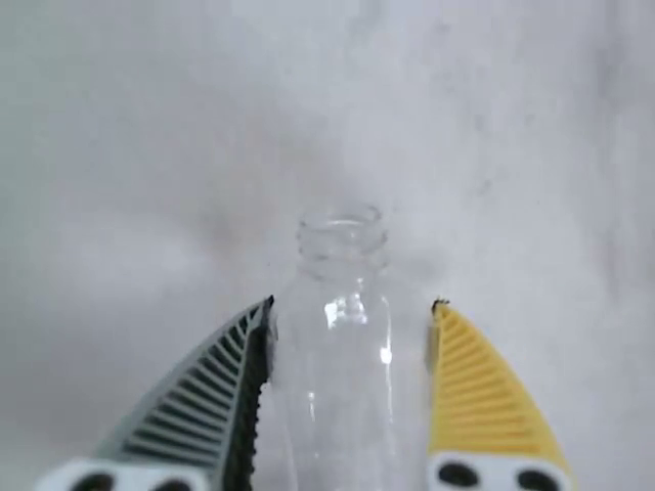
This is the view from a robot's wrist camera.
Query: does pixel <496, 441> sit closer to the lens than pixel <309, 273> does
Return a boolean.
Result: True
Query: At what distance from the camera does pixel <636, 457> appear? Use millimeters. Digits only.
Result: 169
Query: Guess how far the uncapped bottle located at <342, 377> is from the lens. Use millimeters. Digits only.
Result: 124
Query: At what distance from the camera does pixel <521, 226> appear? Use millimeters. Digits only.
Result: 144
Query: From where the camera is, is pixel <149, 457> the more distant one compared to pixel <324, 91>? Return a boolean.
Result: False
Query: Tell me how far into the scene pixel <227, 150> sits, measured from the camera. Use millimeters. Digits only.
Result: 138
Query: Measure how far pixel <309, 273> and the uncapped bottle located at <342, 377> are from each other. Use millimeters. Digits only.
Result: 30
